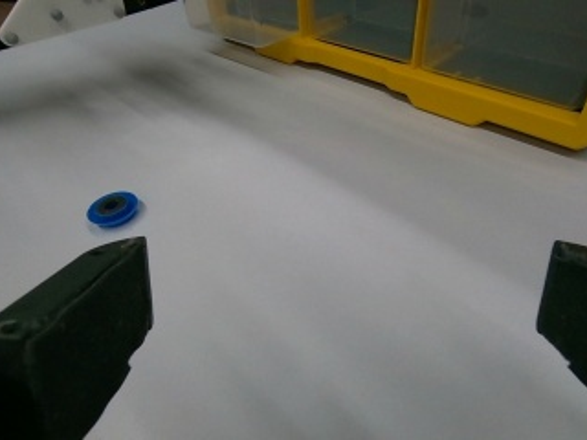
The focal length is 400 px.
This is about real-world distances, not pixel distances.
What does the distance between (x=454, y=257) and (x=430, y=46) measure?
0.566 feet

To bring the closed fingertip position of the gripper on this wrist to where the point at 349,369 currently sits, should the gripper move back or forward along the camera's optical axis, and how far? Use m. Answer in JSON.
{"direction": "forward", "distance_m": 0.048}

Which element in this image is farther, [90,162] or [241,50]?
[241,50]

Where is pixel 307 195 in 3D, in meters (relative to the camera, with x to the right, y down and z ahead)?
(0.009, -0.015, 0.242)

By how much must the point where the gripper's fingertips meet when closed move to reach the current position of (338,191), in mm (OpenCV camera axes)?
(16, -24, 130)

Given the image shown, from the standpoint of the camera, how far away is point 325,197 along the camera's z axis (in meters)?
0.240

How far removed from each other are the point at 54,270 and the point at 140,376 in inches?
3.50

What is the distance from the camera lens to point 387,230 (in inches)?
8.45

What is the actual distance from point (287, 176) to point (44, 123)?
9.19 inches

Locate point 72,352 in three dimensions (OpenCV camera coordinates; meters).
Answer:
(-0.035, 0.021, 0.064)

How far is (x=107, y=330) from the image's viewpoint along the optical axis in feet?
0.241

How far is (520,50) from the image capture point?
245 mm

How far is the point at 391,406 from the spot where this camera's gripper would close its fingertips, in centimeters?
7.7

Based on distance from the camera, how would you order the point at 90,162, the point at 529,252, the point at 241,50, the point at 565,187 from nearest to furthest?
the point at 529,252
the point at 565,187
the point at 90,162
the point at 241,50

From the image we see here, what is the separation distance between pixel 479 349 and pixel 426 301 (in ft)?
0.097

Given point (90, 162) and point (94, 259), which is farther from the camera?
point (90, 162)

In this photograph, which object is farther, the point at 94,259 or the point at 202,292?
the point at 202,292

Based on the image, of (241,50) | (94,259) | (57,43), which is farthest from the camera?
(57,43)

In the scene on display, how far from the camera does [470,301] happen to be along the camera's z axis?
0.177 metres

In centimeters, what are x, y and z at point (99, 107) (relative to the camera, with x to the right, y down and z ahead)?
(-17.3, -10.1, 36.0)

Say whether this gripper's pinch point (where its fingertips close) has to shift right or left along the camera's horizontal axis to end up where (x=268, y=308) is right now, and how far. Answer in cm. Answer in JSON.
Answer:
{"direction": "left", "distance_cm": 2.3}

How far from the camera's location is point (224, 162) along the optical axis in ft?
0.908

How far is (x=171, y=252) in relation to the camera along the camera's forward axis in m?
0.218

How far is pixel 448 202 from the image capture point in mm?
226

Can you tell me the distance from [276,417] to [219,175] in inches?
6.39

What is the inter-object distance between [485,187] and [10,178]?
0.320m

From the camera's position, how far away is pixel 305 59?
14.57 inches
